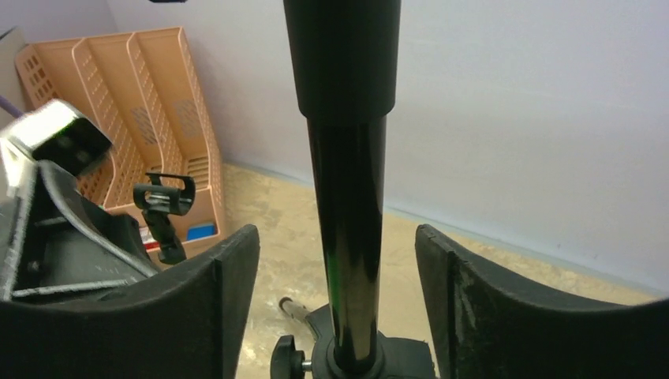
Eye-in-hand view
The camera's distance to the black clip holder at column 164, row 198 comes out to 13.3 in.
From the hand's current position, the black clip holder at column 164, row 198 is to the left.
